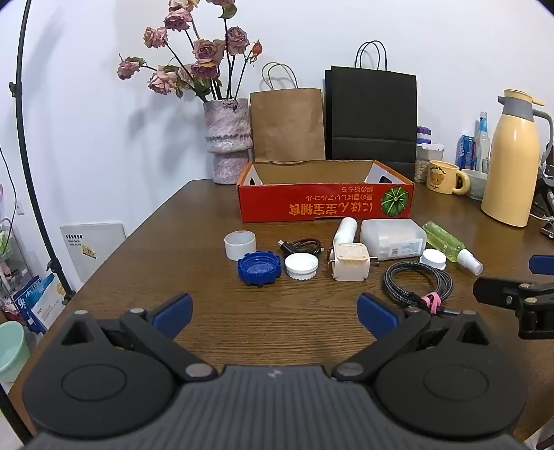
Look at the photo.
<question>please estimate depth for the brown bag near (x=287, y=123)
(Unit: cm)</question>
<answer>67.5</answer>
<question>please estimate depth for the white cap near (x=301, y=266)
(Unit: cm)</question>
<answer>31.0</answer>
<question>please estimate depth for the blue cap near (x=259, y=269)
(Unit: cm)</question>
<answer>30.6</answer>
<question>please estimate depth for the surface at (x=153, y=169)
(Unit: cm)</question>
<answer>80.9</answer>
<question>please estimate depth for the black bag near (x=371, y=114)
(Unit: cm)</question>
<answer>60.9</answer>
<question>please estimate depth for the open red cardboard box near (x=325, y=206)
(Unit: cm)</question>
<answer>45.0</answer>
